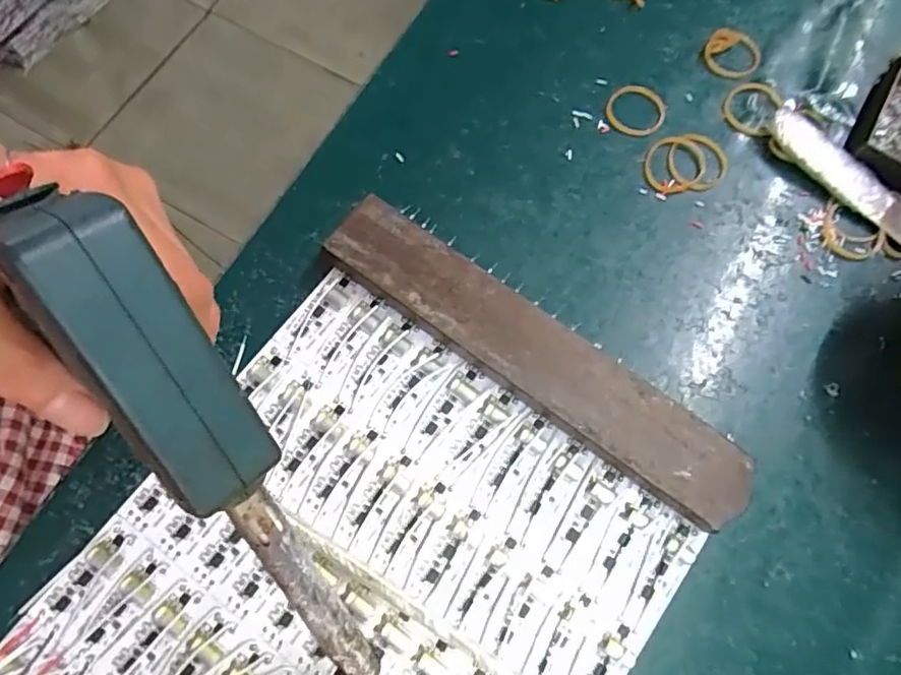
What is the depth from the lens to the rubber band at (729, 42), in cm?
29.9
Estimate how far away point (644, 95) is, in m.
0.290
